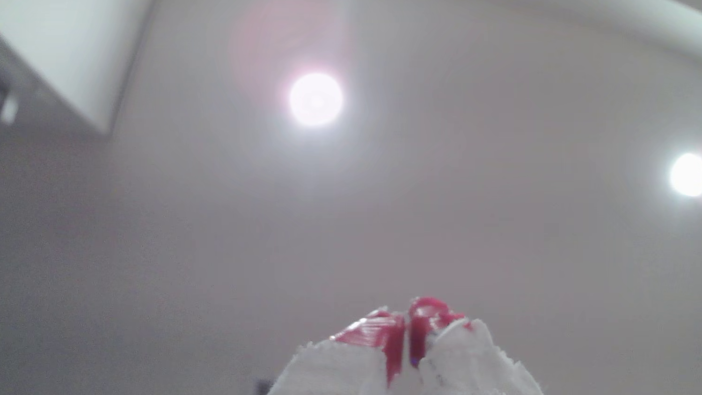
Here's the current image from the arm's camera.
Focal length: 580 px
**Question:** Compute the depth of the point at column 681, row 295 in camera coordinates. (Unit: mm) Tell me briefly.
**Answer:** 756 millimeters, roughly.

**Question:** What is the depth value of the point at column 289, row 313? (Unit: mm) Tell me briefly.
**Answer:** Depth: 705 millimeters.

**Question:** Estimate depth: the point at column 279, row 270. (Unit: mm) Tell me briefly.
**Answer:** Roughly 717 millimeters from the viewpoint.

